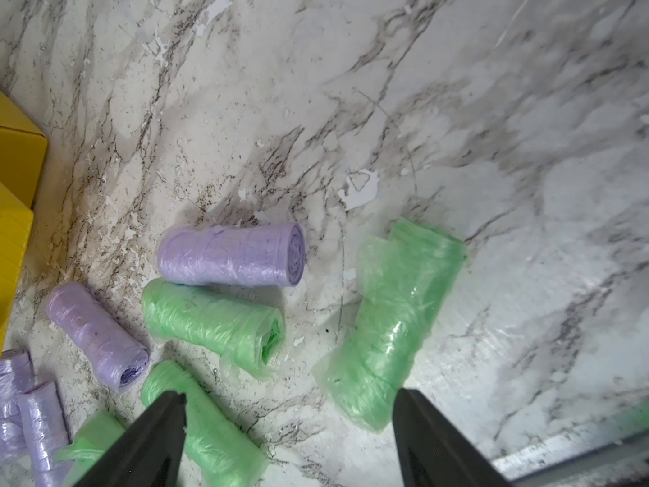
### I want to know the distance between the gripper fingertips and the purple roll at <259, 255>.
approx. 92 millimeters

### Where do I need to move, side to side and up and down, to be pointing at the green roll at <410, 265>?
right by 60 millimeters; up by 13 millimeters

### Question for the scene: gripper goes 40 millimeters ahead in its facing direction — is the green roll at <410, 265> still beyond it?
yes

